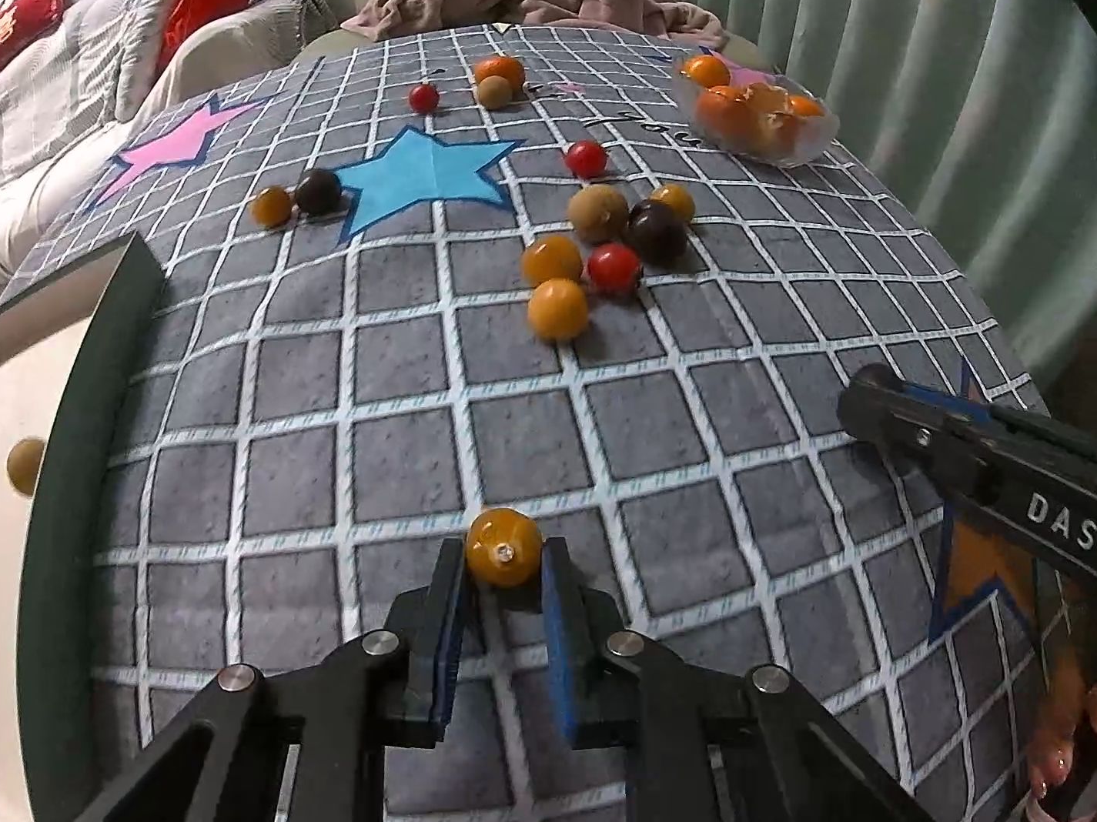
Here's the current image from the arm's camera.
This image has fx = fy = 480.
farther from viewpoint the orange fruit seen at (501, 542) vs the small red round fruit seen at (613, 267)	The small red round fruit.
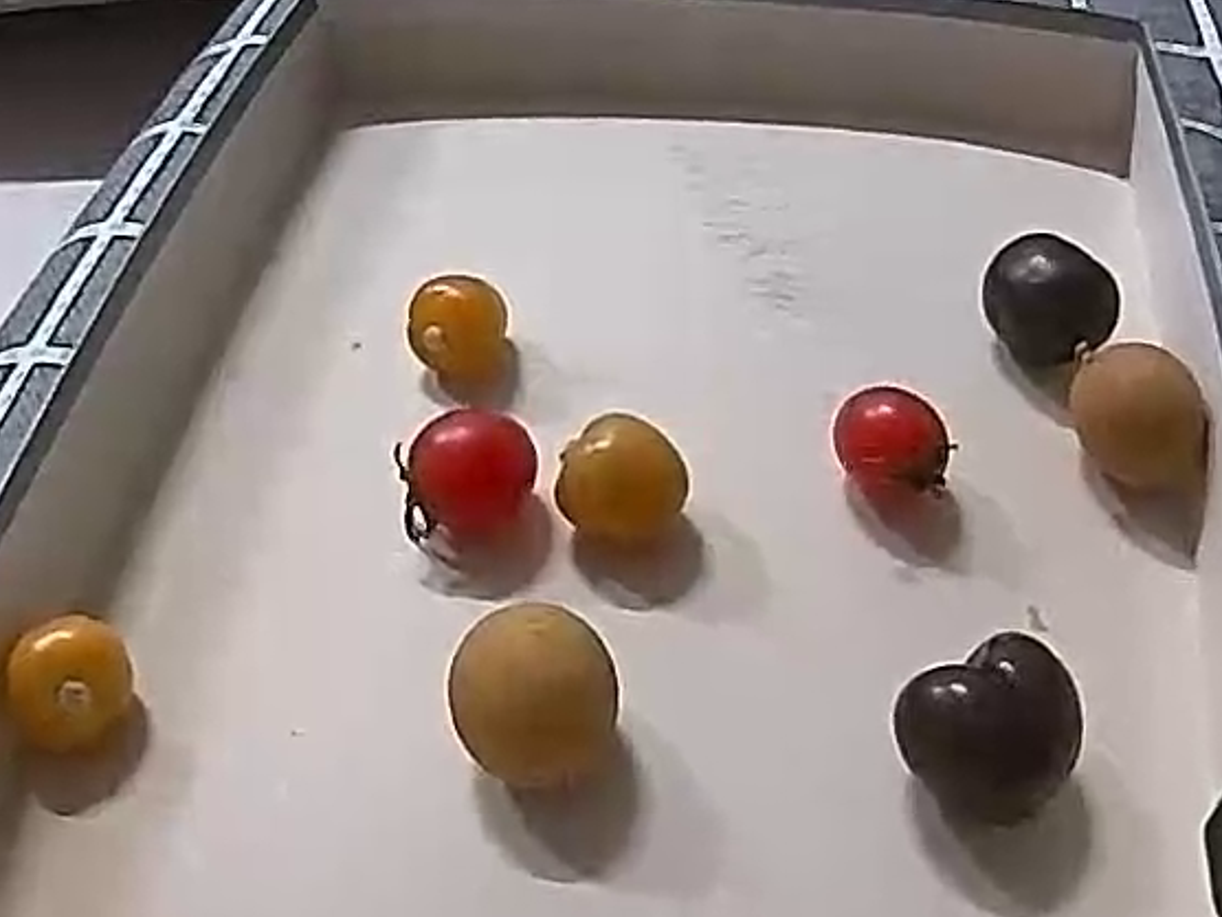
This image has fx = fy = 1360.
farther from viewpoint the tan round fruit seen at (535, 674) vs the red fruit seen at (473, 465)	The red fruit.
